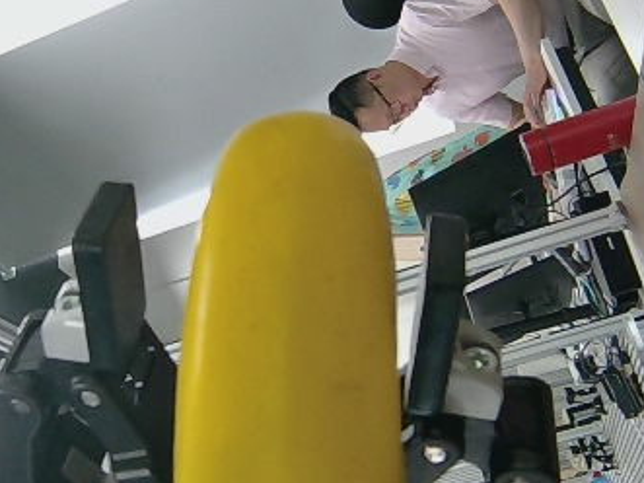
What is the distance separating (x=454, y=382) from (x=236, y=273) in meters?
0.08

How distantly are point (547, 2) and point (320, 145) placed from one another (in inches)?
95.54

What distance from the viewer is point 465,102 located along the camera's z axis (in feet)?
8.64

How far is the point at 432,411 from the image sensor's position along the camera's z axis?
0.20 meters

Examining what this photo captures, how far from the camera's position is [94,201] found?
200mm

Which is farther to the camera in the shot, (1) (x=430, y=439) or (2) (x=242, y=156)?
(1) (x=430, y=439)

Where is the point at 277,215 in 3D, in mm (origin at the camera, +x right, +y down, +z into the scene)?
(-7, -4, 137)

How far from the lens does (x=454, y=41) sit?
8.257 feet

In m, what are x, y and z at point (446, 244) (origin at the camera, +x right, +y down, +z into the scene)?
(0.025, 0.001, 0.190)

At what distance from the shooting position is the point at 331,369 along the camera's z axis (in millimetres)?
131

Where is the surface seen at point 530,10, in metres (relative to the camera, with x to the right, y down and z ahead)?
(0.515, -0.577, 2.326)

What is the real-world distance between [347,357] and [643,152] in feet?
3.79

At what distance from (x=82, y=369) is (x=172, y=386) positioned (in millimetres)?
41

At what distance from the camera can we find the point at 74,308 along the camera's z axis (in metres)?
0.20

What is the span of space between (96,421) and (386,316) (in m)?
0.11

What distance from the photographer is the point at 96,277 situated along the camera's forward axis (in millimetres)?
193

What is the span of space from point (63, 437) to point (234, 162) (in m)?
0.12

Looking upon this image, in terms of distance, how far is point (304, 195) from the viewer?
0.456 feet

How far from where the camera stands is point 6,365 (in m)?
0.21

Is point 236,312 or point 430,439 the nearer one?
point 236,312
